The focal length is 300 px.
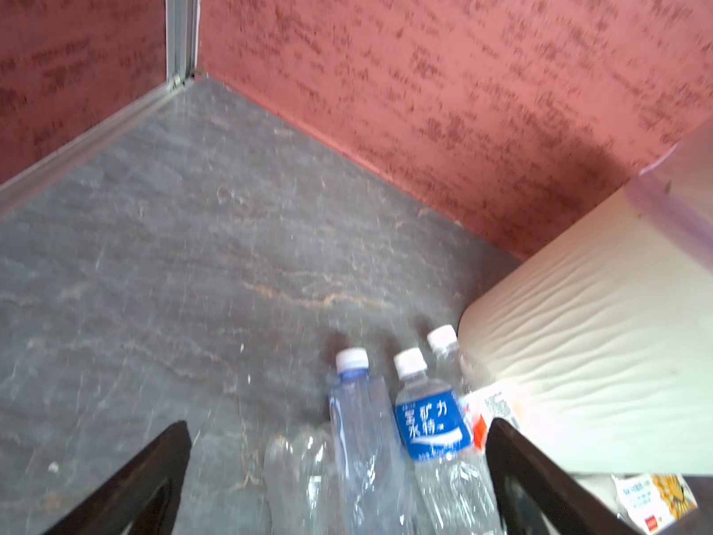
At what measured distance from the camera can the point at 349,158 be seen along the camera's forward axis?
1.768 feet

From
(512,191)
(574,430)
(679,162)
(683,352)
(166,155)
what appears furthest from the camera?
(512,191)

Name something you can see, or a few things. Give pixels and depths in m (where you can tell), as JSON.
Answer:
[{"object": "blue-labelled bottle", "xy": [431, 416], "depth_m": 0.280}, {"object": "bin", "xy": [608, 352], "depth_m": 0.263}, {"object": "clear bottle", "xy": [353, 408]}]

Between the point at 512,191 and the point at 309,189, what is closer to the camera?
the point at 309,189

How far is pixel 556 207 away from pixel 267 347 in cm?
54.1

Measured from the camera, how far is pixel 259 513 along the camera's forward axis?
0.231 metres

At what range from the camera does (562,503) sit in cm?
6.8

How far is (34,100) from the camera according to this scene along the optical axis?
295mm

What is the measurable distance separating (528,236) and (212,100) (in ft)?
1.999

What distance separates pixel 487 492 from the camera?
263 mm

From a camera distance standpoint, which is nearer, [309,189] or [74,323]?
[74,323]

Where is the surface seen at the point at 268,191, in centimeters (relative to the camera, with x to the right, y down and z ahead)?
(-12.3, -9.8, 40.8)

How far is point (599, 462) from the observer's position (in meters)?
0.318

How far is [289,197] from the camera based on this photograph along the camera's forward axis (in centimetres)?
42.1

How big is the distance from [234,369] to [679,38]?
1.989 feet

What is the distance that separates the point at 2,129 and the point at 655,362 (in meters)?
0.610

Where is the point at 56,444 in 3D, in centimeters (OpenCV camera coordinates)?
(-20.9, 11.5, 19.6)

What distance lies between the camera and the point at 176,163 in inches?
14.26
